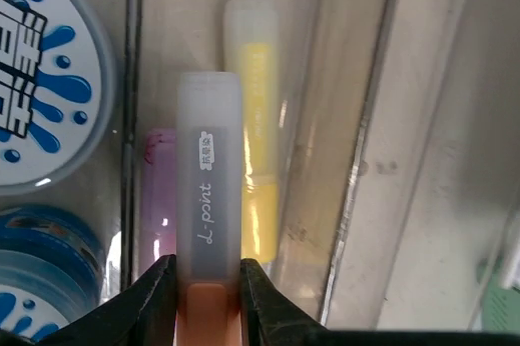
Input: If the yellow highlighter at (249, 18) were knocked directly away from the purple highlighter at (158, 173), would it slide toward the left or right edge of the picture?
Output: right
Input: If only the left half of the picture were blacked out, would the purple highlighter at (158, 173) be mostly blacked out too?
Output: yes
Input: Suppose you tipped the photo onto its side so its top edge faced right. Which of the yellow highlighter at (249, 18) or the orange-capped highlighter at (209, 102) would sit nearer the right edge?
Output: the yellow highlighter
